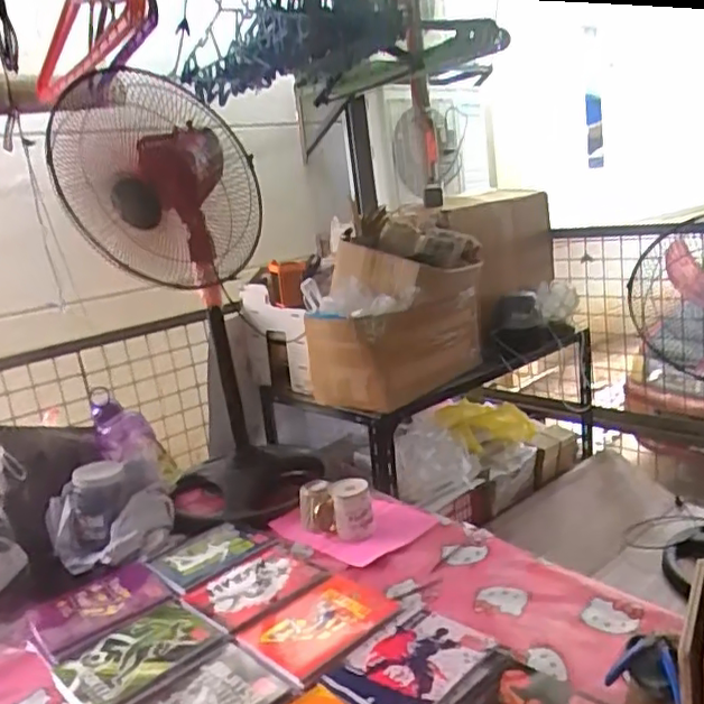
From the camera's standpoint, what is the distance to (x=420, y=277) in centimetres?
139.6

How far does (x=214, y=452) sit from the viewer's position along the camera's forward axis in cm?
153.8

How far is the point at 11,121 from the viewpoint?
2.076 meters

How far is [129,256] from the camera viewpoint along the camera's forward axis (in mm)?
1274

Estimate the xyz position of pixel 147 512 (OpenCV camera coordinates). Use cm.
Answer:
(-39.5, 31.1, 128.4)

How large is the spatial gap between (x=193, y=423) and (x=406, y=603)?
803 mm

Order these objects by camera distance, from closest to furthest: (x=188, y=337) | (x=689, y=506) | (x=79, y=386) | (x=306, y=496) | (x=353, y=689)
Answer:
(x=353, y=689) < (x=306, y=496) < (x=79, y=386) < (x=188, y=337) < (x=689, y=506)

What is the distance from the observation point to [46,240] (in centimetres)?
220.1

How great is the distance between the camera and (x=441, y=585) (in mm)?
1040

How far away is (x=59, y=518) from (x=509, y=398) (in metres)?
1.309

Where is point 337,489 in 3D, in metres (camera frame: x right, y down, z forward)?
(-0.026, 0.252, 1.222)

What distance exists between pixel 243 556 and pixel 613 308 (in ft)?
4.032

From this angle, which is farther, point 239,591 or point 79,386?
point 79,386

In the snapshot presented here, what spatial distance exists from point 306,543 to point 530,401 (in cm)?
105.7

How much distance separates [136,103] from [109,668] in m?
0.838

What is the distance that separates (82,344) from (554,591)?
1.114 m

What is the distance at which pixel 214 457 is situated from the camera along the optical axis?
5.011 ft

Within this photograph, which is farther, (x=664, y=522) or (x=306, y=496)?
(x=664, y=522)

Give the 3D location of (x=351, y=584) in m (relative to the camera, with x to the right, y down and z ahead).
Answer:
(-0.001, 0.373, 1.065)

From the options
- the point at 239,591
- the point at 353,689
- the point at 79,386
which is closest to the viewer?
the point at 353,689

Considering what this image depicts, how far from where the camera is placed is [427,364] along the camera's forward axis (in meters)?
1.394

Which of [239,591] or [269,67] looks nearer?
[239,591]

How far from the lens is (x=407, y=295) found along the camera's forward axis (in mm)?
1445
